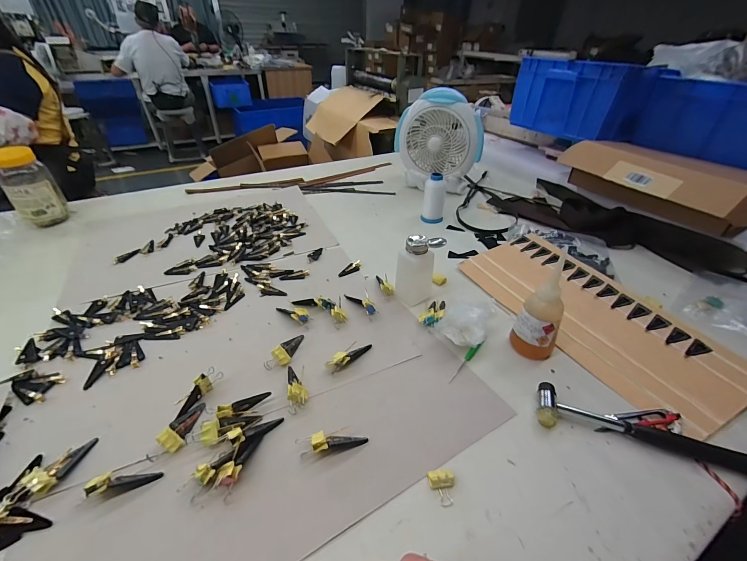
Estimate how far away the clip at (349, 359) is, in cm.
52.2
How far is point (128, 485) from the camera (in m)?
0.366
